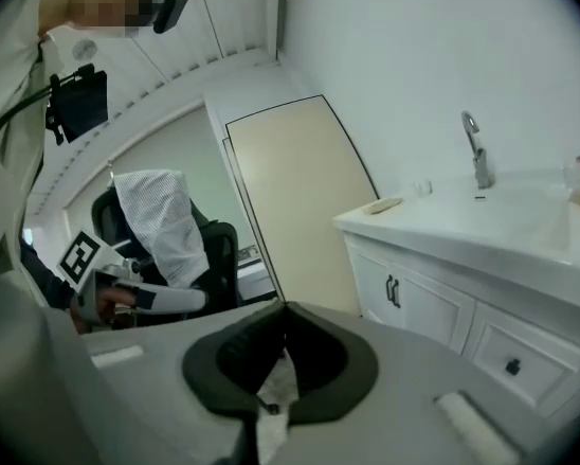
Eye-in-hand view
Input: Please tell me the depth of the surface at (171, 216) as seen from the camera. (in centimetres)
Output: 30.9 centimetres
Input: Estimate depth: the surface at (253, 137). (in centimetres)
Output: 111.9 centimetres
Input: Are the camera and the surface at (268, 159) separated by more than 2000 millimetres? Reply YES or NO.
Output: NO
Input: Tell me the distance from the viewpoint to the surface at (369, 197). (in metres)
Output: 1.097 metres
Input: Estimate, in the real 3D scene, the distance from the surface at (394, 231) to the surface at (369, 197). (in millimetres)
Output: 842 millimetres
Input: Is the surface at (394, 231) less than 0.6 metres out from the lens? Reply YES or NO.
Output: YES
